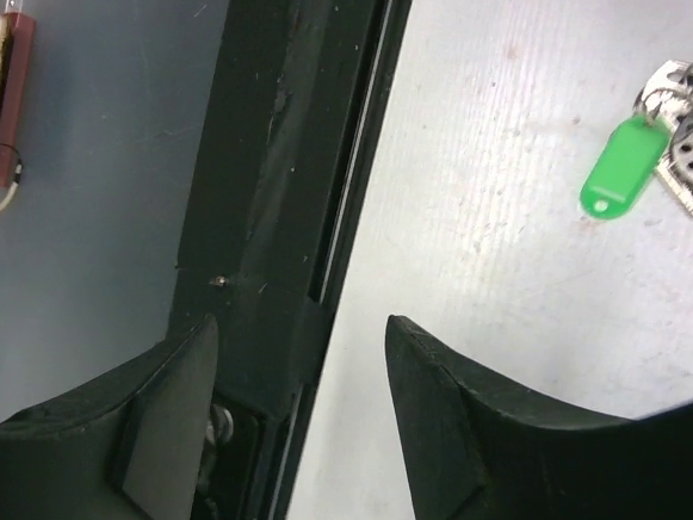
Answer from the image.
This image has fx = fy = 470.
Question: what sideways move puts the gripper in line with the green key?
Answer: 14.8cm right

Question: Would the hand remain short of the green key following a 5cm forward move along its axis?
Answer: Yes

